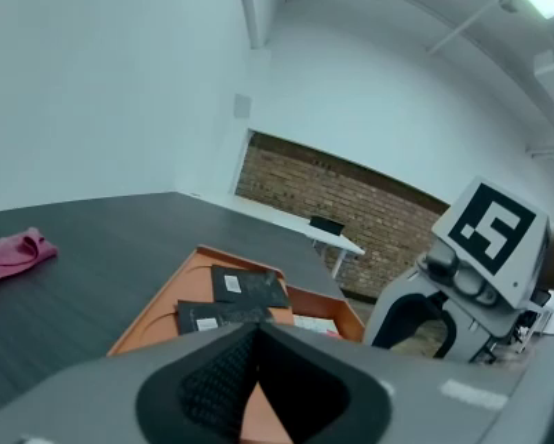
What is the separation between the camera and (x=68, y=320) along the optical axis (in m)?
0.15

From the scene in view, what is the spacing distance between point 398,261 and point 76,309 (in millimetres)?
2530

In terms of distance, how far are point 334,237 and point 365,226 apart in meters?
0.85

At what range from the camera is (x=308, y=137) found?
5.788 feet

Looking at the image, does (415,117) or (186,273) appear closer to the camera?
(186,273)

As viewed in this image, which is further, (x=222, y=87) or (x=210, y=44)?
(x=222, y=87)

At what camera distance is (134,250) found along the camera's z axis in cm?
34.7

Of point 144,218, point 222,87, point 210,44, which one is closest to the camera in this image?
point 144,218

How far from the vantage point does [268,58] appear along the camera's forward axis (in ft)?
5.11

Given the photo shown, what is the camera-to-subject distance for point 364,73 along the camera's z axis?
1659mm

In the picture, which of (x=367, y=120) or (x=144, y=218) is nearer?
(x=144, y=218)

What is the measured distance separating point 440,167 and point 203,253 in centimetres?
242.0

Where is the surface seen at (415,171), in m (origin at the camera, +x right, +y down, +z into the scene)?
(1.350, -0.484, 1.833)

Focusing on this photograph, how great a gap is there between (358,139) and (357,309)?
5.430 ft

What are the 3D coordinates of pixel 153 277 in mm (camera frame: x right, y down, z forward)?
(-197, 91, 294)

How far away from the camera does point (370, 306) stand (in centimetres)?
214.6

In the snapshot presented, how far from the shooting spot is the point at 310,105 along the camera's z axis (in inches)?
67.32

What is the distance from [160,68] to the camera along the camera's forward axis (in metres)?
0.60

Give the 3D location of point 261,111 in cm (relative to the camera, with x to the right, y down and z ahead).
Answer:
(-12.5, -98.3, 170.9)

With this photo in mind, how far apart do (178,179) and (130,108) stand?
0.57 meters

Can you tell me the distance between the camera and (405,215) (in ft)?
6.67

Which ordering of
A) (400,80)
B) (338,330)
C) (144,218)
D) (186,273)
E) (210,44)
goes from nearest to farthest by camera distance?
(186,273) < (338,330) < (144,218) < (210,44) < (400,80)

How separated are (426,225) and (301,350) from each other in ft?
8.41
